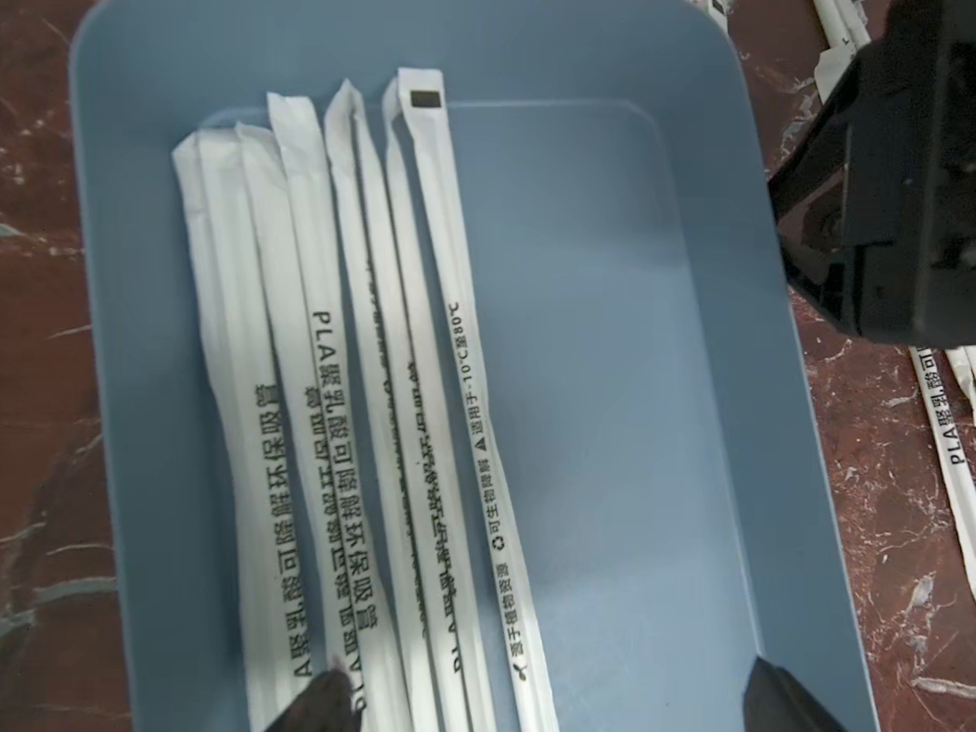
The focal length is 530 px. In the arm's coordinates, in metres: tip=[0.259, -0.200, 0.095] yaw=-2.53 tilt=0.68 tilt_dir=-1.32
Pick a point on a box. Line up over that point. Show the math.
Box: at (613, 331)
Where the gripper would land: (485, 599)
Offset right in the picture ≈ 0.046 m
Offset up in the picture ≈ 0.084 m
Picture right, in the arm's axes = (cos(yaw), sin(yaw)) = (cos(-2.53), sin(-2.53)) = (-0.819, -0.574)
Picture up, in the arm's axes = (-sin(yaw), cos(yaw)) = (0.574, -0.819)
Move = offset right × picture right + offset up × picture up = 0.046 × (-0.819, -0.574) + 0.084 × (0.574, -0.819) = (0.011, -0.095) m
Target = tip + move = (0.259, -0.200) + (0.011, -0.095) = (0.270, -0.295) m
Length of the move = √(0.011² + (-0.095)²) = 0.096 m
Lined up before the move (within 0.02 m)? 0.096 ≥ 0.02, so no
